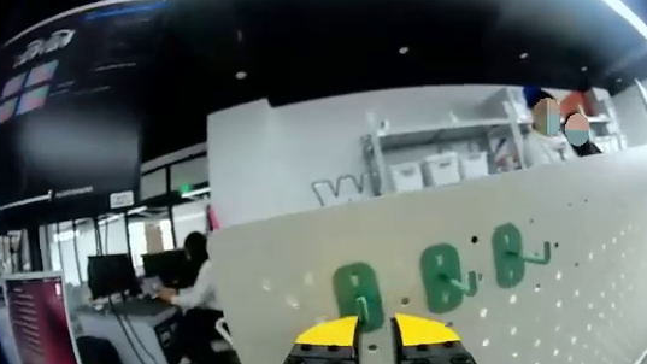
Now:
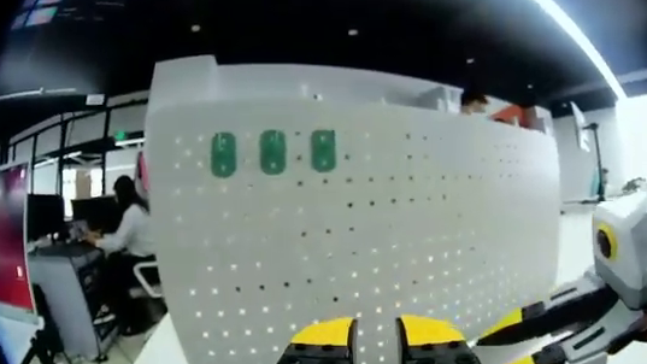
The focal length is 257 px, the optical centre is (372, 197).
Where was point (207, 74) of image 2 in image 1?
[263, 118]
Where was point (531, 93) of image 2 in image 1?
[586, 75]
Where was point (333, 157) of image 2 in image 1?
[520, 262]
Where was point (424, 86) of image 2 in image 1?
[486, 91]
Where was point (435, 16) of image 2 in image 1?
[479, 16]
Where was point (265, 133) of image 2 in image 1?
[425, 252]
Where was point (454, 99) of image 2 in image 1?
[518, 99]
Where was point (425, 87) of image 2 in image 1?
[488, 92]
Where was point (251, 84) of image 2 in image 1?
[311, 122]
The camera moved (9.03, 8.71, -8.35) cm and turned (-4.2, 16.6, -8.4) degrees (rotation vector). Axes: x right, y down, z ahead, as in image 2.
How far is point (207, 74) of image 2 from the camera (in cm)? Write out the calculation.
Same point in image 1: (263, 118)
Lens distortion: too large to triangulate
Depth ≈ 214.1 cm
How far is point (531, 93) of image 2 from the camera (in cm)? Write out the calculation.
Same point in image 1: (586, 75)
Lens distortion: too large to triangulate
Depth ≈ 361.8 cm
